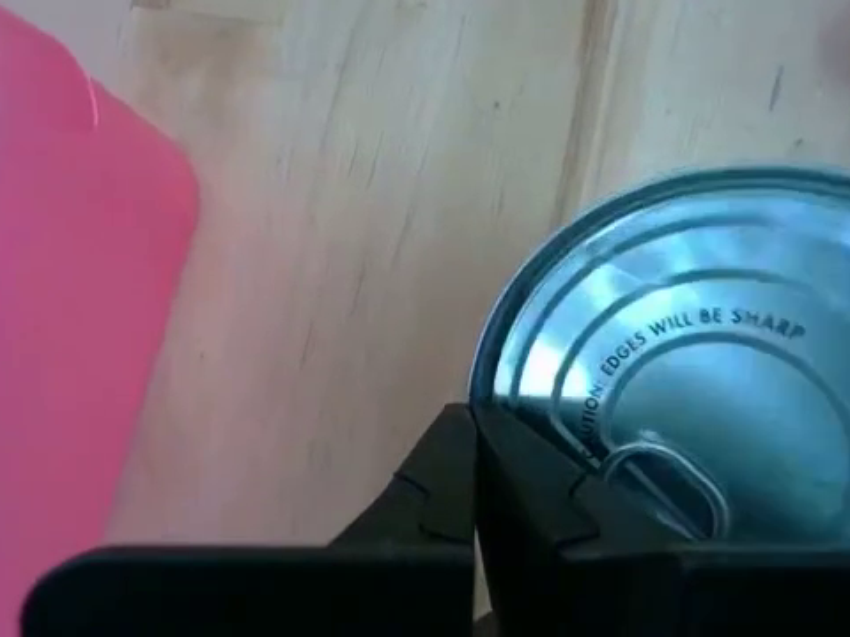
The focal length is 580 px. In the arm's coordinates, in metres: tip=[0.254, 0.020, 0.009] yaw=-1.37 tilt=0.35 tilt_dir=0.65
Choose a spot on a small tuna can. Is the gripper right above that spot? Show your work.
Small tuna can: at (732, 338)
Where the gripper would land: (482, 400)
Error right in the picture: about 0.048 m
Error up in the picture: about 0.017 m
Picture right, in the arm's axes = (cos(yaw), sin(yaw)) = (cos(-1.37), sin(-1.37)) = (0.199, -0.980)
Picture up, in the arm's axes = (-sin(yaw), cos(yaw)) = (0.980, 0.199)
Move = error right * picture right + error up * picture up = 0.048 * (0.199, -0.980) + 0.017 * (0.980, 0.199) = (0.026, -0.044) m
Goal = tip + move = (0.254, 0.020) + (0.026, -0.044) = (0.280, -0.024) m
Length of the move = sqrt(0.026^2 + (-0.044)^2) = 0.051 m
Lined up (within 0.02 m)? 0.051 >= 0.02, so no
